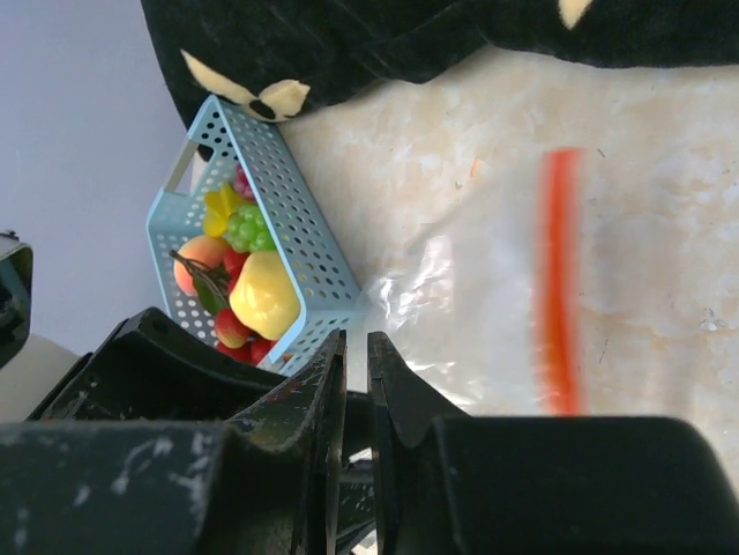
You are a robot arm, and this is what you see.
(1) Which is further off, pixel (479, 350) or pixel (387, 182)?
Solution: Pixel (387, 182).
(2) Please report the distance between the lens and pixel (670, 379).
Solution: 253 mm.
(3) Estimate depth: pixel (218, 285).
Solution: 474 mm.
